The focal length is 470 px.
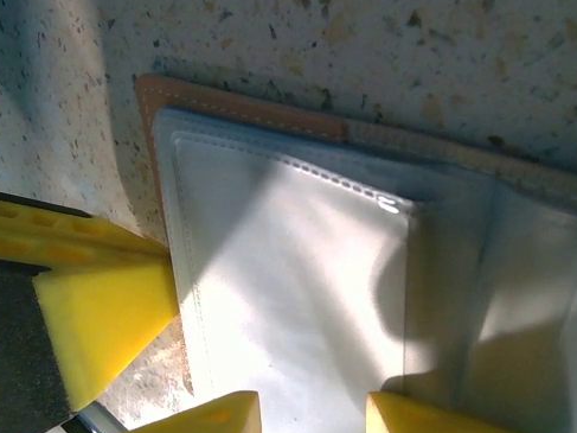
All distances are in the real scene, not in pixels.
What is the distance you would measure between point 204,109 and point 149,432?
0.211 ft

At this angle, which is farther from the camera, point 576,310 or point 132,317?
point 132,317

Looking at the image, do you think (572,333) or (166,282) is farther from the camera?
(166,282)

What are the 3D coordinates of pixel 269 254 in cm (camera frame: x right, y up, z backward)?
(-0.4, -0.8, -9.5)

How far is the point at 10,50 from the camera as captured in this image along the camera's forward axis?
0.520ft

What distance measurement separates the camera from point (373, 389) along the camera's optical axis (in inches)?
3.51

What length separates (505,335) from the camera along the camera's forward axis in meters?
0.068

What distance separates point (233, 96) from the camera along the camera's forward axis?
94 mm

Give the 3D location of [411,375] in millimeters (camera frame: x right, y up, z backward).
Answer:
(22, -28, -81)

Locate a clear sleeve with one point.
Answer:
[283,273]

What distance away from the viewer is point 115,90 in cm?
12.5

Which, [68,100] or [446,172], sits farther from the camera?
[68,100]

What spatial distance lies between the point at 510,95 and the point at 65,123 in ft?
0.446

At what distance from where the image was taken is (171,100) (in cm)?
10.9

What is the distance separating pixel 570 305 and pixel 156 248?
0.104 m

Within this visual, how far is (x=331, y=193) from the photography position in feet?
0.258

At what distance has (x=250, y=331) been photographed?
4.36 inches

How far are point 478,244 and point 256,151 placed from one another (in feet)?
0.141
